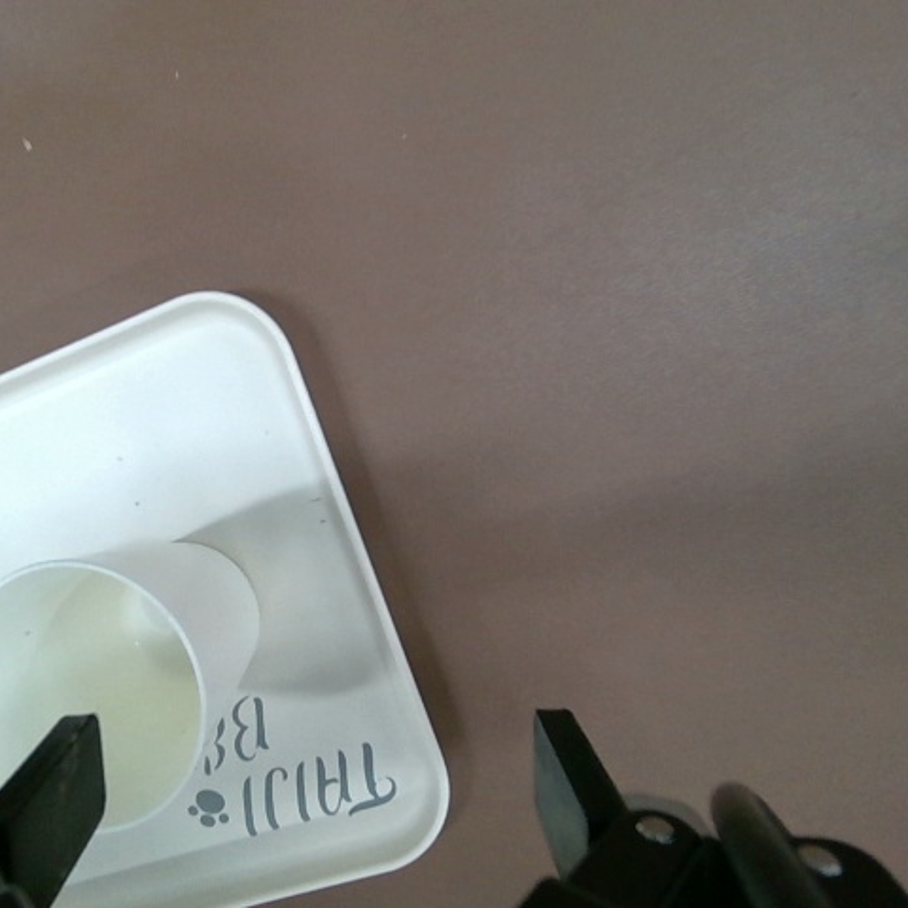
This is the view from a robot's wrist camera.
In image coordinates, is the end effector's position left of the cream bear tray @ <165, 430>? No
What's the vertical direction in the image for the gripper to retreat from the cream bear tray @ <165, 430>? down
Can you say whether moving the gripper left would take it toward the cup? Yes
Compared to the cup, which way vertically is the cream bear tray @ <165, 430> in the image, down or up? up
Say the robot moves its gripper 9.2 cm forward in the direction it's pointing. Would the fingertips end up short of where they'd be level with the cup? Yes
